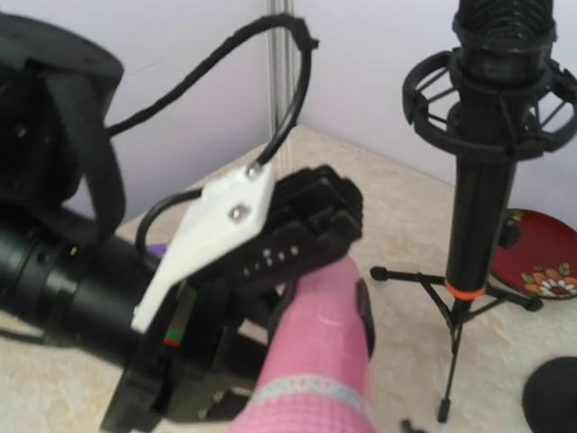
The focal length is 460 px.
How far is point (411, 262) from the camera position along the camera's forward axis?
1.752 feet

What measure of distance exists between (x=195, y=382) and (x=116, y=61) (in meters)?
0.133

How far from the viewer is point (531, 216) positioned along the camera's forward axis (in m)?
0.565

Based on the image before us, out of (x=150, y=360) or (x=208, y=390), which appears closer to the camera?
(x=150, y=360)

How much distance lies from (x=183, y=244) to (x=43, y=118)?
66 mm

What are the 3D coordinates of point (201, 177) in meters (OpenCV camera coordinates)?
(-0.135, -0.065, 0.745)

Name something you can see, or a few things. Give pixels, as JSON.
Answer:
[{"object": "pink microphone", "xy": [315, 361]}]

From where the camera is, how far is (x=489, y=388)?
39.9 cm

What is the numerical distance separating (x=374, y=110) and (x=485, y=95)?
0.495m

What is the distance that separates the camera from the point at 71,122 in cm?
14.2

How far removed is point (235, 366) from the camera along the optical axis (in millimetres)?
183

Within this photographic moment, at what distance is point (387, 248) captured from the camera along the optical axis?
0.553 metres

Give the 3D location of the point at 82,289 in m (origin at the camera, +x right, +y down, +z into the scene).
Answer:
(-0.082, 0.029, 0.177)

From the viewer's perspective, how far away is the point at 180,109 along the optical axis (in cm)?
65.4

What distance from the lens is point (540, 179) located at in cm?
54.8

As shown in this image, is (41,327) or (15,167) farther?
(41,327)

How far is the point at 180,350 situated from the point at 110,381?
29.7 cm

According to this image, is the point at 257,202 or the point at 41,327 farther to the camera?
the point at 41,327
